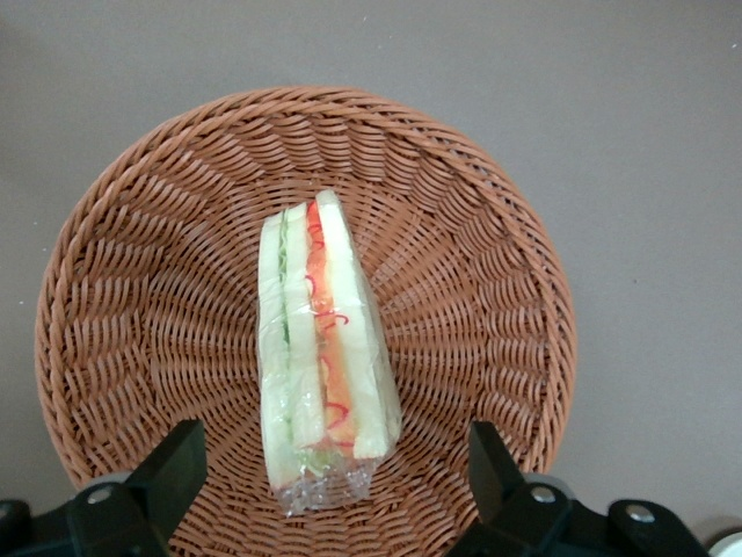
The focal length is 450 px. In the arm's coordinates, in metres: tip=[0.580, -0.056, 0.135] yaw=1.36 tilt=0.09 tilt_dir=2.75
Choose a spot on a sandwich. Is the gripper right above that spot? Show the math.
Sandwich: at (325, 361)
Spot straight below the gripper: (342, 418)
Error right in the image ≈ -0.007 m
Error up in the image ≈ 0.019 m
Image right, in the arm's axes = (cos(yaw), sin(yaw)) = (cos(1.36), sin(1.36)) = (0.209, 0.978)
Image up, in the arm's axes = (-sin(yaw), cos(yaw)) = (-0.978, 0.209)
Move = error right × image right + error up × image up = -0.007 × (0.209, 0.978) + 0.019 × (-0.978, 0.209) = (-0.020, -0.003) m
Goal = tip + move = (0.580, -0.056) + (-0.020, -0.003) = (0.560, -0.059) m
Length of the move = √((-0.020)² + (-0.003)²) = 0.02022 m
Lined up (within 0.02 m)? 0.02022 ≥ 0.02, so no
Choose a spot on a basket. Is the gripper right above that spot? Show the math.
Basket: at (116, 290)
Spot straight below the gripper: (342, 418)
Error right in the image ≈ -0.137 m
Error up in the image ≈ 0.042 m
Image right, in the arm's axes = (cos(yaw), sin(yaw)) = (cos(1.36), sin(1.36)) = (0.209, 0.978)
Image up, in the arm's axes = (-sin(yaw), cos(yaw)) = (-0.978, 0.209)
Move = error right × image right + error up × image up = -0.137 × (0.209, 0.978) + 0.042 × (-0.978, 0.209) = (-0.070, -0.125) m
Goal = tip + move = (0.580, -0.056) + (-0.070, -0.125) = (0.510, -0.181) m
Length of the move = √((-0.070)² + (-0.125)²) = 0.143 m
Lined up (within 0.02 m)? 0.143 ≥ 0.02, so no
